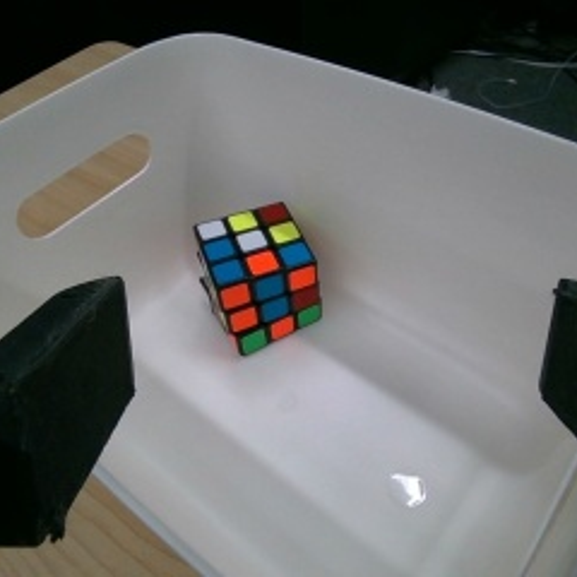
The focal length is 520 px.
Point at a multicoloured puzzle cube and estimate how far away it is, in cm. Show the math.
Pixel: (258, 260)
Edges: (229, 214), (288, 332)
Size in pixels = √((288 - 229)² + (332 - 214)²) = 132 px
Physical size ≈ 7.8 cm
Depth = focal length · physical size / size in pixels = 520 · 7.8 / 132 = 30.7 cm
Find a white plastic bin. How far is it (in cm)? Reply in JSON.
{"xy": [280, 450], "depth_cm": 27.5}
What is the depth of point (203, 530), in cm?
25.1
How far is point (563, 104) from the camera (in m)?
1.600
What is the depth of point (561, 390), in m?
0.091
